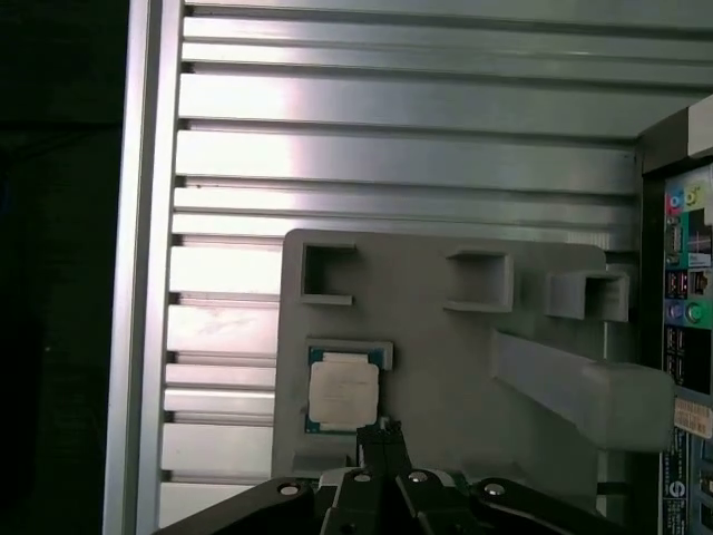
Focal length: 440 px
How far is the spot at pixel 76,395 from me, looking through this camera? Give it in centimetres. Approx. 112.1 cm
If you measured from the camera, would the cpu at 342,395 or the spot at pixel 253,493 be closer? The spot at pixel 253,493
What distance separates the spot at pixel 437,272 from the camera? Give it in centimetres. Approx. 29.5 cm
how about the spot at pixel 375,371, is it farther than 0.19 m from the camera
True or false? True
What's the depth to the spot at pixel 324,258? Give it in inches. Approx. 11.6 in
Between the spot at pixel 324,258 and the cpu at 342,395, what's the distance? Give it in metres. Approx. 0.089 m
